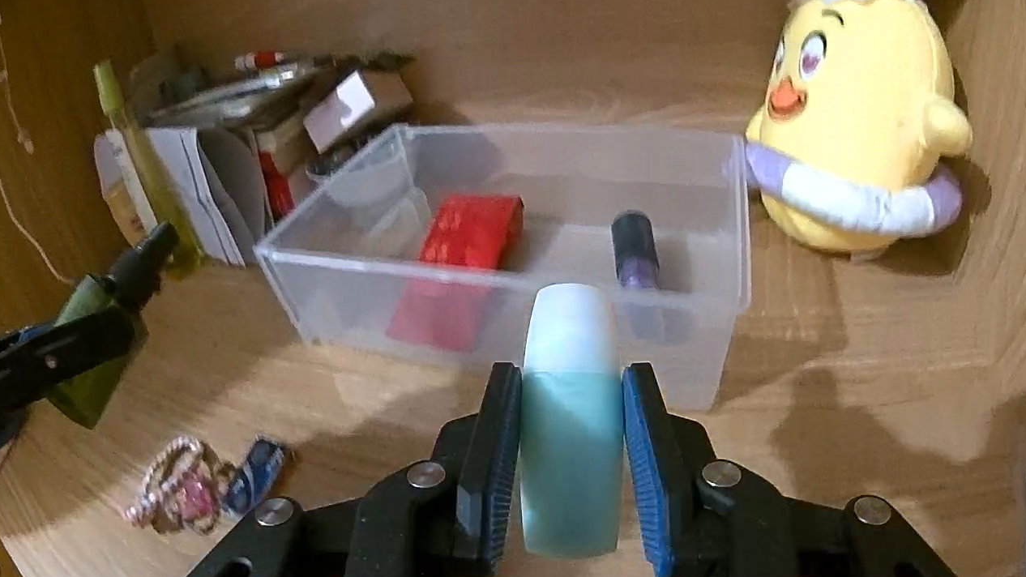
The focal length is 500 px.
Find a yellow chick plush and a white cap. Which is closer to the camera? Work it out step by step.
Yellow chick plush: at (852, 130), depth ≈ 23.6 cm
White cap: at (573, 320), depth ≈ 12.7 cm
Depths: 12.7 < 23.6
Closer to the camera: white cap
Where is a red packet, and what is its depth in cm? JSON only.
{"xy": [474, 228], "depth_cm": 33.3}
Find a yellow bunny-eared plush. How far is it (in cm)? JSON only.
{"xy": [861, 83], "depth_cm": 22.9}
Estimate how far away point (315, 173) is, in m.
0.384
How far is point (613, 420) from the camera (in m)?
0.110
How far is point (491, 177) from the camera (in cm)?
37.0
